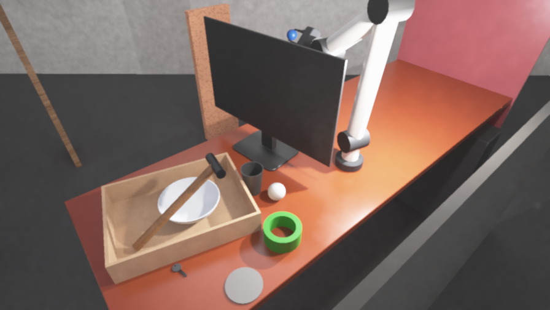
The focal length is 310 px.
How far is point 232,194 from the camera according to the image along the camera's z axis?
1.02 metres

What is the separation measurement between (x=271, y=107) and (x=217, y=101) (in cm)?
31.3

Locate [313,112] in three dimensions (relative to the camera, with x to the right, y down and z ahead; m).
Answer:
(0.116, -0.129, 0.941)

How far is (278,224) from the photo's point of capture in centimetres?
91.7

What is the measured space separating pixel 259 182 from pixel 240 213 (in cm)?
11.4

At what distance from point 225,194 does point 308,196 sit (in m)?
0.27

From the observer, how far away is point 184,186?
1.00 m

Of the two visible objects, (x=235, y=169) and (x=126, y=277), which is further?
(x=235, y=169)

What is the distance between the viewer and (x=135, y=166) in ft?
7.80

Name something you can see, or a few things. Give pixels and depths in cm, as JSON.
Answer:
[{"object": "monitor", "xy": [275, 93], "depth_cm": 101.5}, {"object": "ball", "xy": [276, 191], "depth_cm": 96.9}, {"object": "hammer", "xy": [182, 200], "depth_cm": 83.9}, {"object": "cup", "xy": [253, 181], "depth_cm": 96.5}]

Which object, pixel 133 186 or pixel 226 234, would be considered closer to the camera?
pixel 226 234

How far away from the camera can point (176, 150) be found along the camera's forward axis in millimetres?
2540

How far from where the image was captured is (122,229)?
908 mm

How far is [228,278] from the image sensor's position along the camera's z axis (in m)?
0.79

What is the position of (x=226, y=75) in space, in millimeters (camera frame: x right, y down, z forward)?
(-181, -295, 1153)

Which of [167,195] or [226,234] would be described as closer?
[226,234]

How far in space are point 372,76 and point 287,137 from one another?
34.4cm

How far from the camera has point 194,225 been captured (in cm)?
92.2
